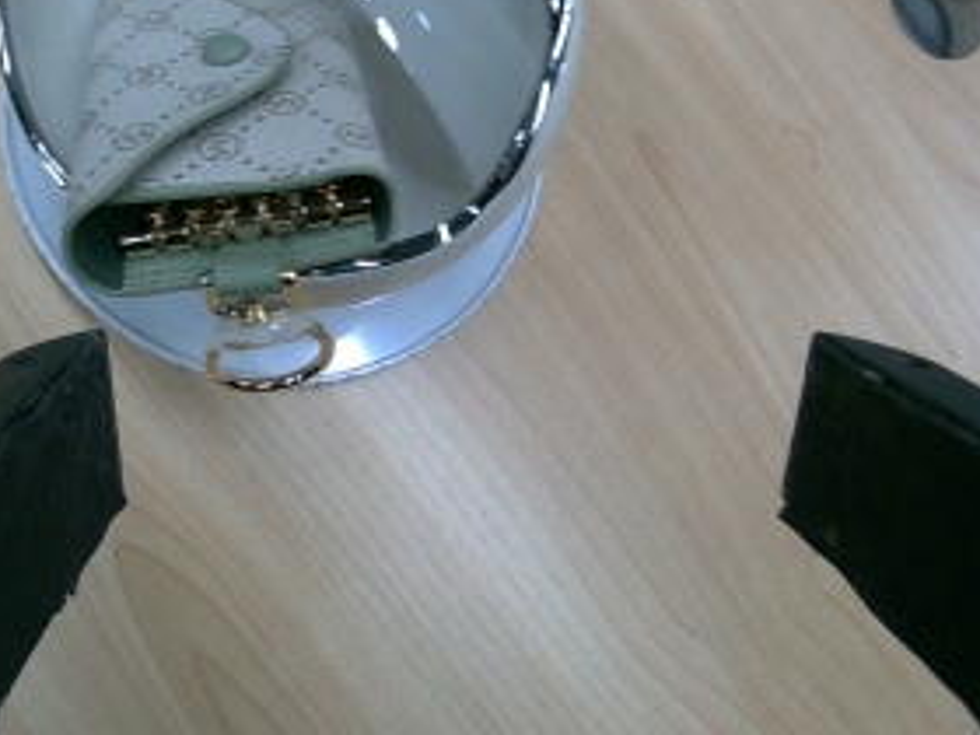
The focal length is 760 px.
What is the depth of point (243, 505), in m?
0.231
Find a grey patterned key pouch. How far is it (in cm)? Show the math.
Position in the image: (232, 197)
Edge pixels: (85, 115), (380, 147)
Size in pixels = sqrt((380 - 85)^2 + (147 - 115)^2) = 297 px
Actual size: about 6.0 cm
Distance = focal length * actual size / size in pixels = 760 * 6.0 / 297 = 15.4 cm
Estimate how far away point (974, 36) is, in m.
0.319
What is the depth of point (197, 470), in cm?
22.9
